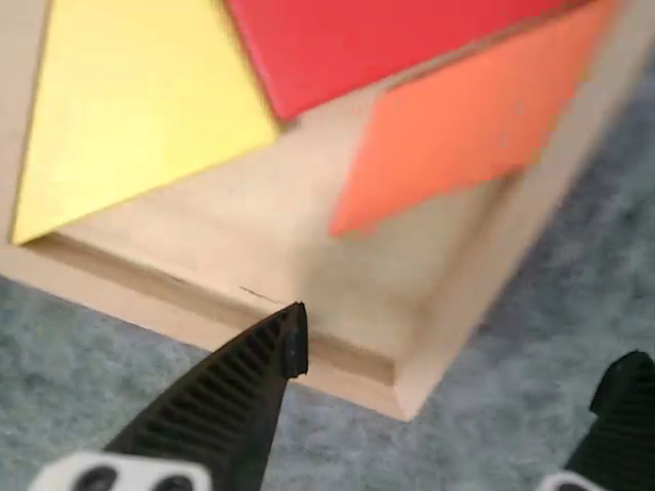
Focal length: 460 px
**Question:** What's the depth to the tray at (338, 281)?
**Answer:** I'd say 12.3 centimetres.

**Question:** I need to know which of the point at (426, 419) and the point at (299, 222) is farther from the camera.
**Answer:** I think the point at (426, 419).

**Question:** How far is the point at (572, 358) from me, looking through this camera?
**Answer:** I'd say 13.2 centimetres.

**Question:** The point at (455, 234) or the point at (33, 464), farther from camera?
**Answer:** That would be the point at (33, 464).

